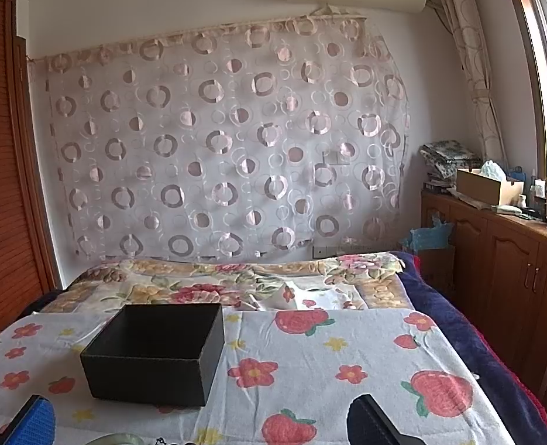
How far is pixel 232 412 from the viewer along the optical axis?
302 millimetres

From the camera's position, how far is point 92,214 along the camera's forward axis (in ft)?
7.054

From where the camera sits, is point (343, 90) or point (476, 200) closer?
point (476, 200)

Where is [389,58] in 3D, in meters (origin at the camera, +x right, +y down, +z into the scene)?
(0.773, -1.070, 2.069)

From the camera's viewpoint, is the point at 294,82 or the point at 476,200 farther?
the point at 294,82

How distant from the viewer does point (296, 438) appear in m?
0.267

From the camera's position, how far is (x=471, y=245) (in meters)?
1.668

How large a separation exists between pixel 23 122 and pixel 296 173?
1519 mm

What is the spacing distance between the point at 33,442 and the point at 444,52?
105.52 inches

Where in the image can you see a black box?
(157,358)

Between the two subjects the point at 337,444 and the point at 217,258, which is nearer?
the point at 337,444

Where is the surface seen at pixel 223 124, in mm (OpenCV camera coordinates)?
(-276, -596, 2112)

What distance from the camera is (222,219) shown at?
2.220m

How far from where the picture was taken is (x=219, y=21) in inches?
78.57

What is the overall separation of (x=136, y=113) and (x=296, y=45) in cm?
106.2

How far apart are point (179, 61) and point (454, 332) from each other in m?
2.000

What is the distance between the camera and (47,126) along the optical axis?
200.8 centimetres

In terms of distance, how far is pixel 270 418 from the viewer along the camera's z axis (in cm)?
29.3
